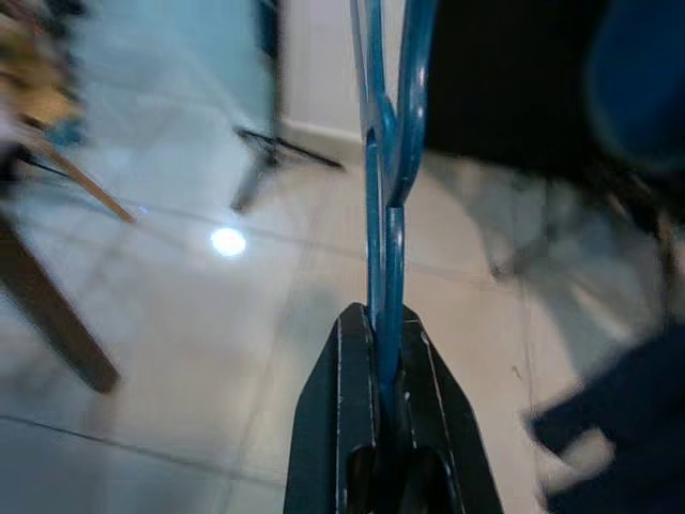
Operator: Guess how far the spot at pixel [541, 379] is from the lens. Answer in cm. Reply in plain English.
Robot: The camera is 97.3 centimetres from the spot at pixel [541, 379].
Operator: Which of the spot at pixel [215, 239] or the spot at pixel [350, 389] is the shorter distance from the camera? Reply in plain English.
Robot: Should be the spot at pixel [350, 389].
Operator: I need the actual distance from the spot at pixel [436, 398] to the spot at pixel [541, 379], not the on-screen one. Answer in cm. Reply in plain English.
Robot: About 102.1 centimetres apart.
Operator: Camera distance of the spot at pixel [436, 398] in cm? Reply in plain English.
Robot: About 7.2 centimetres.
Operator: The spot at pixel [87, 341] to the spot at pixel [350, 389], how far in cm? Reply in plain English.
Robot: Roughly 81.8 centimetres.
